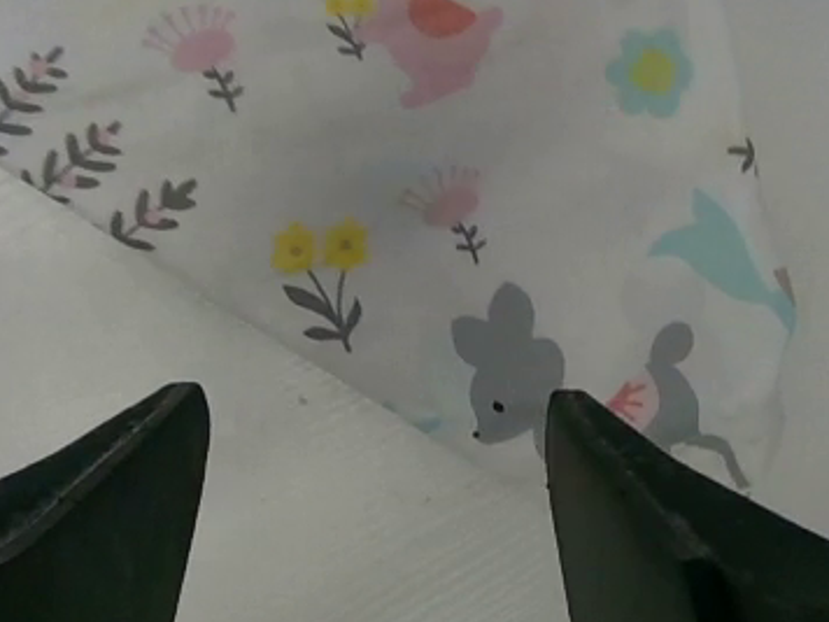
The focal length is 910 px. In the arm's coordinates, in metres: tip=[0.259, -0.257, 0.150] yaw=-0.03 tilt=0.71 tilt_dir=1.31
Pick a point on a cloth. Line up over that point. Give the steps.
Cloth: at (443, 31)
Going straight down, the gripper lands at: (310, 273)
Error right in the picture ≈ 0.039 m
Error up in the picture ≈ 0.070 m
Picture right, in the arm's axes = (cos(yaw), sin(yaw)) = (cos(-0.03), sin(-0.03)) = (1.000, -0.030)
Picture up, in the arm's axes = (-sin(yaw), cos(yaw)) = (0.030, 1.000)
Move = error right × picture right + error up × picture up = 0.039 × (1.000, -0.030) + 0.070 × (0.030, 1.000) = (0.041, 0.069) m
New position = tip + move = (0.259, -0.257) + (0.041, 0.069) = (0.300, -0.188) m
Distance to move = √(0.041² + 0.069²) = 0.080 m
Already lined up (within 0.02 m)? 0.080 ≥ 0.02, so no
